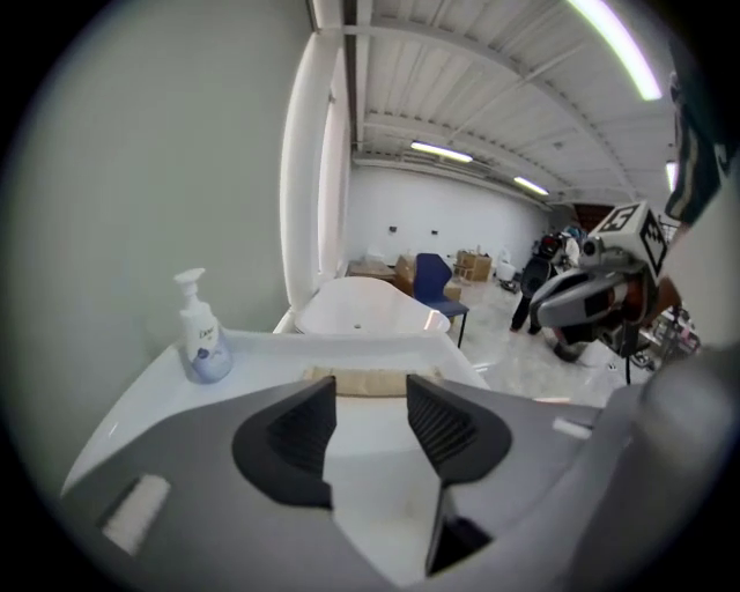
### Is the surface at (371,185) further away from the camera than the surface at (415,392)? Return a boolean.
True

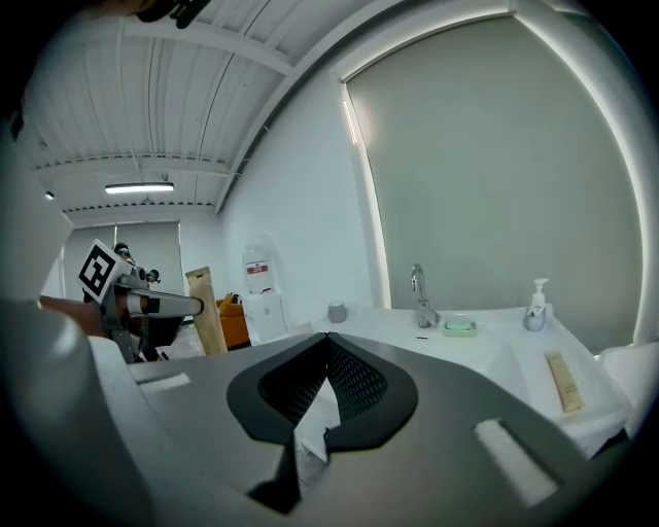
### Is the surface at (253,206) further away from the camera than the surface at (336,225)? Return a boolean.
True

